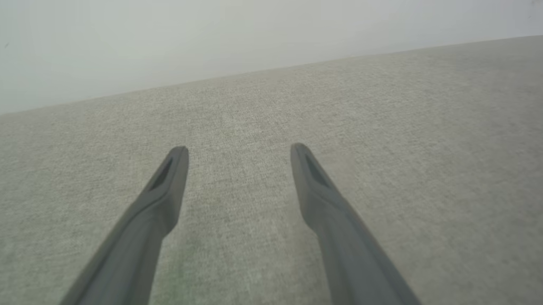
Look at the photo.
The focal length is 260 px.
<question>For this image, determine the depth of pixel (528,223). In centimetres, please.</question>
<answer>12.5</answer>
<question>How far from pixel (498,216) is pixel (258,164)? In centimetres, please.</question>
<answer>12.3</answer>
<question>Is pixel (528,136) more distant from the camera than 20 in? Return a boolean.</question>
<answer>false</answer>
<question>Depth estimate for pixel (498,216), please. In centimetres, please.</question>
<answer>12.9</answer>
